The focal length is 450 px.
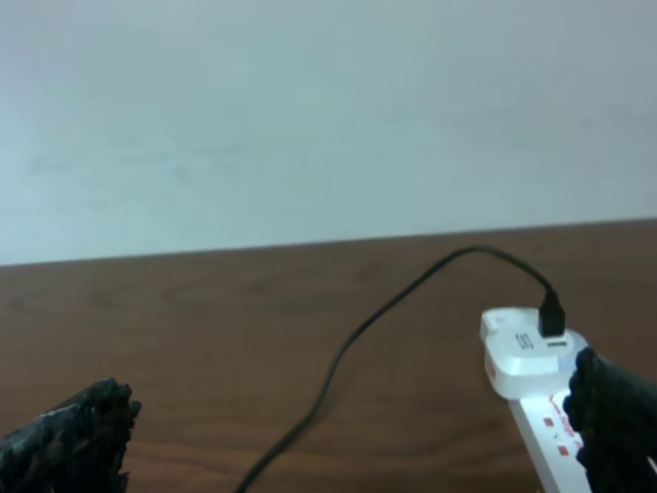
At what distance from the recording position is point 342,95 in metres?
0.532

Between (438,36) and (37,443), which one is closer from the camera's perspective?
(37,443)

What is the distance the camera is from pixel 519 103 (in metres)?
0.524

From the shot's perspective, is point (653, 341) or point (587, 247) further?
point (587, 247)

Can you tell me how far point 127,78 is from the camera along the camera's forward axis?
53.5 cm

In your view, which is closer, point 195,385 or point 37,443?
point 37,443

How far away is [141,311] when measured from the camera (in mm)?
519

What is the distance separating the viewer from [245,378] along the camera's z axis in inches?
15.91

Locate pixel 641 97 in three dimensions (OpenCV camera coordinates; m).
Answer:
(0.367, -0.174, 0.512)

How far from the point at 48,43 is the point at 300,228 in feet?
1.227

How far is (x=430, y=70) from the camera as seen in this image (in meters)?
0.513

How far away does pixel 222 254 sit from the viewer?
2.056 feet

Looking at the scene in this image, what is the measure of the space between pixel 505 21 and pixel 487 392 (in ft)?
1.290

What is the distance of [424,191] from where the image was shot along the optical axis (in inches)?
22.91

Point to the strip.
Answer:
(552,440)

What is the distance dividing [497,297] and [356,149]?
245 millimetres

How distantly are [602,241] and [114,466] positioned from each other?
1.982 feet

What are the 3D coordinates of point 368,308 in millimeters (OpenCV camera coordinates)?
(43, 67, 479)
